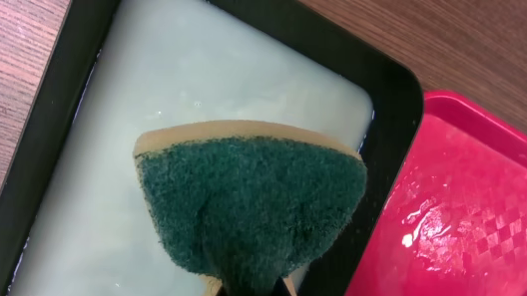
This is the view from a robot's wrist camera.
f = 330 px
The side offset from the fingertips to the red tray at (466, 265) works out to 17.6 cm to the right.
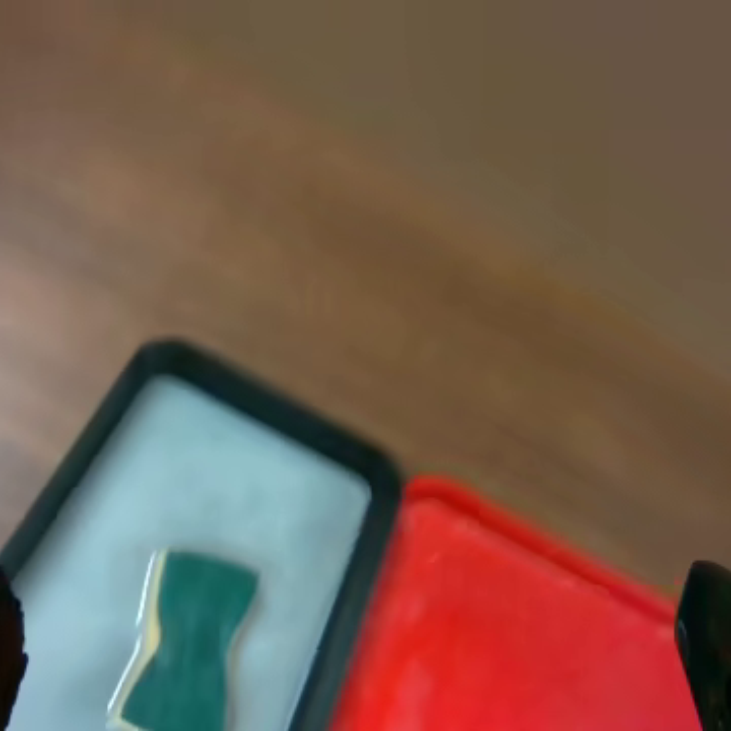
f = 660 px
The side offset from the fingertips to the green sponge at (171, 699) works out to 9.2 cm to the left.
